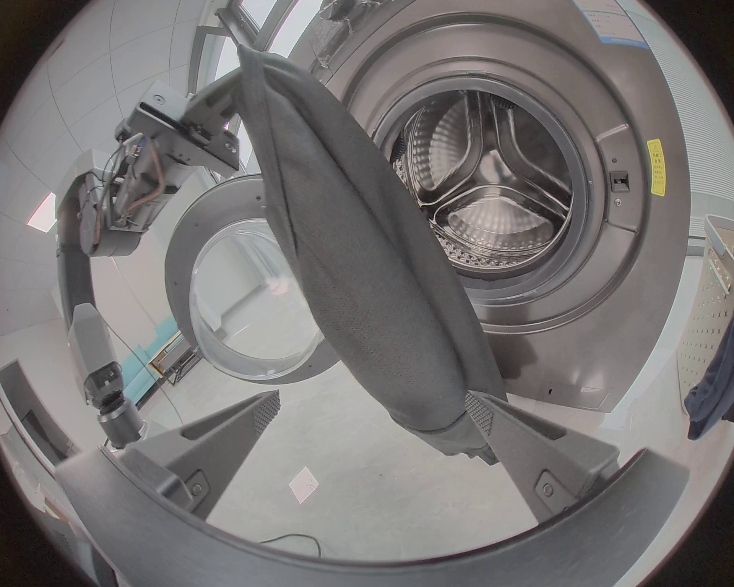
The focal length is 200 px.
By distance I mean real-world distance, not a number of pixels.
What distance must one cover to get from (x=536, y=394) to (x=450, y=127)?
65.3 centimetres

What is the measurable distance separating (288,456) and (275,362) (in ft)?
1.352

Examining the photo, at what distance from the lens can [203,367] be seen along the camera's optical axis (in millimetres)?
1630

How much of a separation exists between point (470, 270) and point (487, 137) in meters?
0.313

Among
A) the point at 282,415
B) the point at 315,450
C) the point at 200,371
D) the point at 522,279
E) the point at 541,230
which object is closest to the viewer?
the point at 522,279

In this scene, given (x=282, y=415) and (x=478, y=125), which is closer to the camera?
(x=478, y=125)

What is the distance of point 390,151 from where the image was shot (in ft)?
0.920

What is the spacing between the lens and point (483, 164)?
377mm

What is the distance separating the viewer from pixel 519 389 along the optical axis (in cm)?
35.3

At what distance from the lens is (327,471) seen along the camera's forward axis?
1.408 feet

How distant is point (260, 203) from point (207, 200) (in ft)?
0.327

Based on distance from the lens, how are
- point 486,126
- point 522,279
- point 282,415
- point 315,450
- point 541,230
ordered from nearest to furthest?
point 522,279 < point 486,126 < point 541,230 < point 315,450 < point 282,415

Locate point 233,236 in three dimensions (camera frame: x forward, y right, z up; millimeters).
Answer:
(303, -239, 100)

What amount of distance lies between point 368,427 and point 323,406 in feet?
0.695

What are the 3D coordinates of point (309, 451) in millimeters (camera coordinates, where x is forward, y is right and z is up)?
(506, -185, -498)

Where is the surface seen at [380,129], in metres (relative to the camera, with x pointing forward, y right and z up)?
(0.224, 0.017, 0.223)

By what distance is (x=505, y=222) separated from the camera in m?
0.440

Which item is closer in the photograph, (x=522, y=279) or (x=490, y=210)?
(x=522, y=279)

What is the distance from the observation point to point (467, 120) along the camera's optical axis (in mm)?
338

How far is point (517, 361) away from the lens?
0.315 metres

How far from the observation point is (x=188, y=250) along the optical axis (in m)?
0.285

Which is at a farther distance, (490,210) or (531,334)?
(490,210)

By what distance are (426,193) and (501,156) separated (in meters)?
0.242
